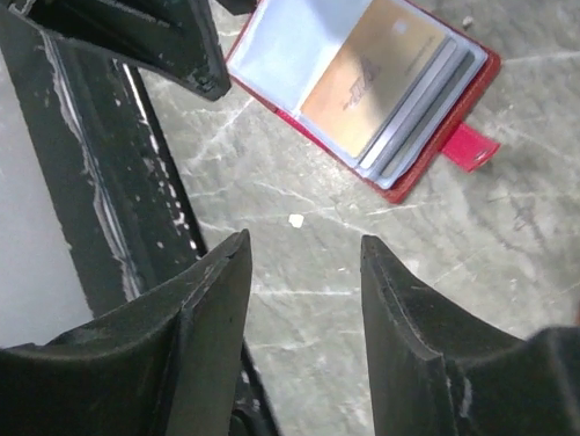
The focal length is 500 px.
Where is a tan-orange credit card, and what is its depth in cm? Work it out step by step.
Location: (390, 45)
Edge pixels: (327, 136), (414, 12)
Span in the image = √((414 − 327)² + (136 − 12)²) = 151 px
True span ≈ 8.7 cm
Distance from the camera = focal length × true span ÷ span in the image = 500 × 8.7 ÷ 151 = 28.8 cm
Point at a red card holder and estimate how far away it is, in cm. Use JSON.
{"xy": [459, 140], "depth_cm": 28.8}
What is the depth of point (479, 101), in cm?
28.7
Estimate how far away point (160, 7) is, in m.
0.18
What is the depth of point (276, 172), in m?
0.34
